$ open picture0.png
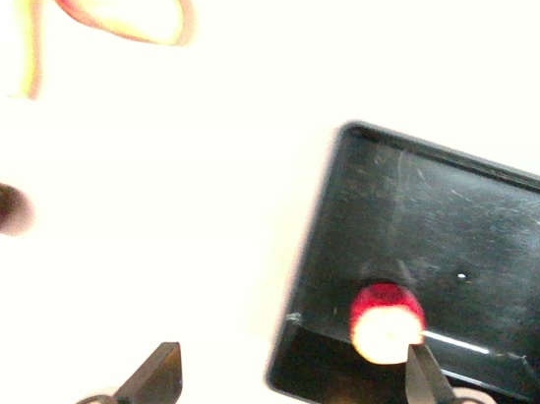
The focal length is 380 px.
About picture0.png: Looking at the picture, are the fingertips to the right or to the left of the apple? left
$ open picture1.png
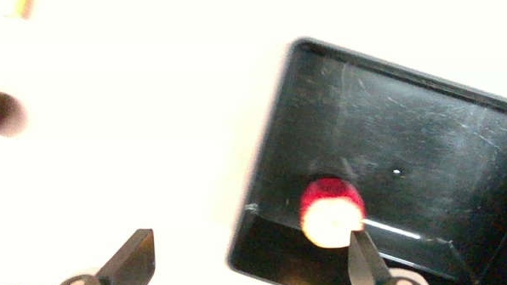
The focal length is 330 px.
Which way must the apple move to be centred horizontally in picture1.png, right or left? left
